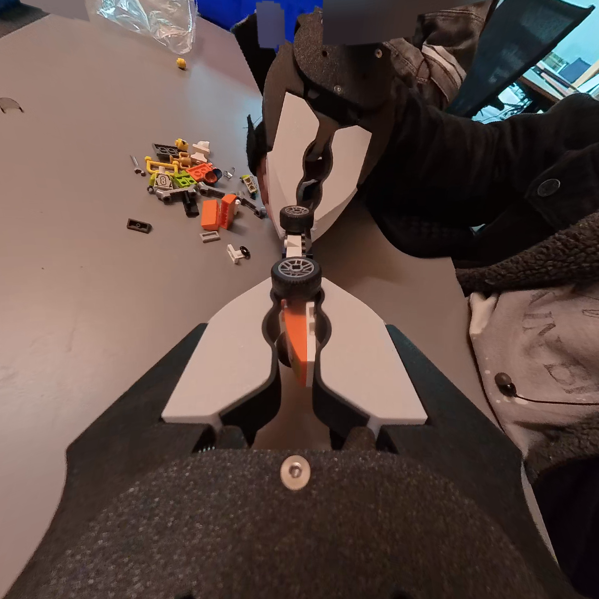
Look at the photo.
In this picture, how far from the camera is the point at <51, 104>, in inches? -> Roughly 9.6 in.
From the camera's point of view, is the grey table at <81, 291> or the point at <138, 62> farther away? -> Probably the point at <138, 62>.
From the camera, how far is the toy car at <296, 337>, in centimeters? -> It's about 9.6 cm away.
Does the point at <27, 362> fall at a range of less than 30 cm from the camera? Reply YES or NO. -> YES.
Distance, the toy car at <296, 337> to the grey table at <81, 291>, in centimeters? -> Roughly 16.8 cm in a straight line.
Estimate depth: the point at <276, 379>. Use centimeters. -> 7.4 cm or so.
